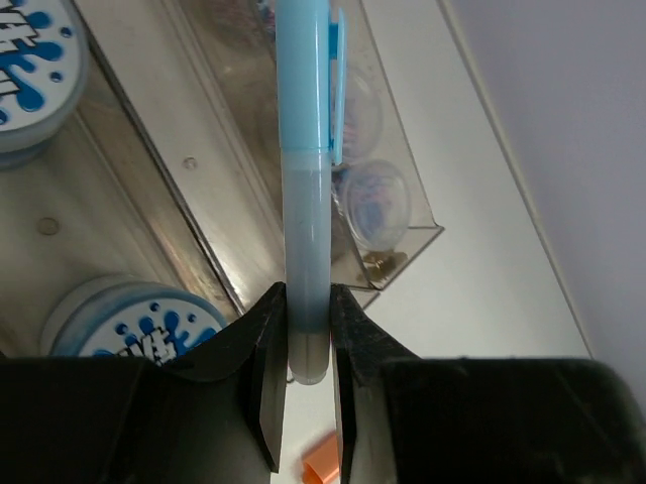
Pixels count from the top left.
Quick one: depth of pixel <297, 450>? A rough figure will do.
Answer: 28 centimetres
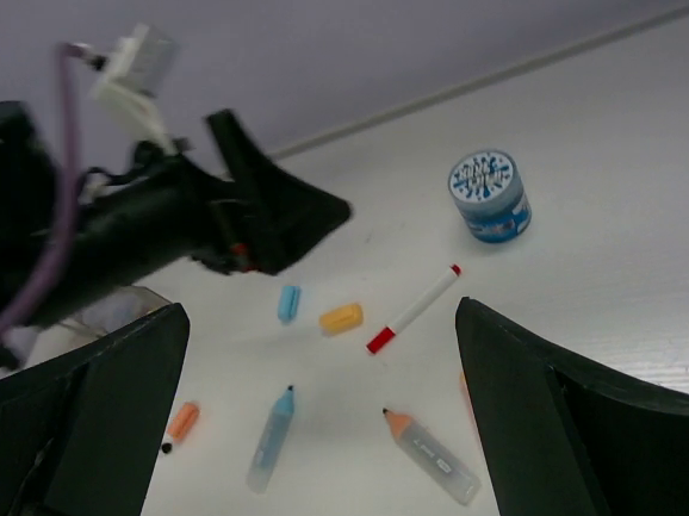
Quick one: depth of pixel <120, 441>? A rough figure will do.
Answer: 10 centimetres
